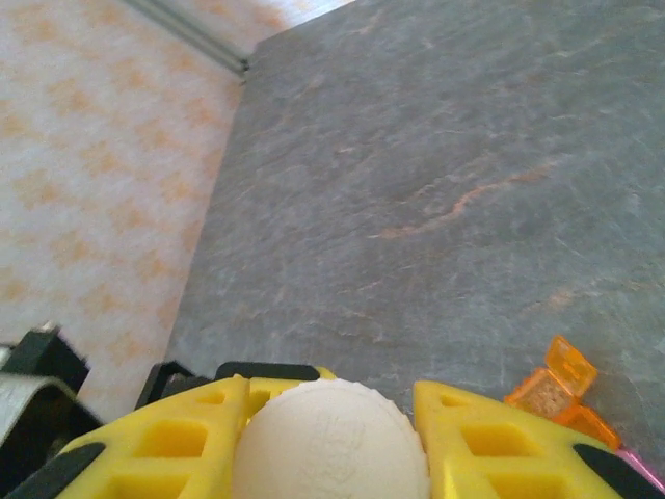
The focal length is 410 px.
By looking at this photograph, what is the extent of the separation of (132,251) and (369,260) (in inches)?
17.84

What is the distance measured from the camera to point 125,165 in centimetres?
65.0

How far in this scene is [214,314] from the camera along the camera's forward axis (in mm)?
575

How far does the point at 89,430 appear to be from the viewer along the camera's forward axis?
11.2cm

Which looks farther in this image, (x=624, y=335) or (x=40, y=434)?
(x=624, y=335)

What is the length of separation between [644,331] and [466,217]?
0.150 m

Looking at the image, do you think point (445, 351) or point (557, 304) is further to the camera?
point (445, 351)

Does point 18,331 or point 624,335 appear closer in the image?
point 624,335

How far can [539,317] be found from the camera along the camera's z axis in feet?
0.952

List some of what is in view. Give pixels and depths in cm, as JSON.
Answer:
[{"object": "round cap", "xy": [330, 447], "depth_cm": 7.9}]

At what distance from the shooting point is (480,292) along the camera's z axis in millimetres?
325

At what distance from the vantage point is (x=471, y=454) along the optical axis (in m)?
0.061

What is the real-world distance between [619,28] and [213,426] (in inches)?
15.09

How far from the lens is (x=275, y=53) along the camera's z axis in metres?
0.646

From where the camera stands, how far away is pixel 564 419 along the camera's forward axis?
246mm

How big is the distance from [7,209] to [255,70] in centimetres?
41.8

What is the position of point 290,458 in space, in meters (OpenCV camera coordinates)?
(-0.009, 0.041, 0.078)

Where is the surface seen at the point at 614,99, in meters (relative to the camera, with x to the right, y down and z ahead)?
(0.202, -0.107, 0.293)
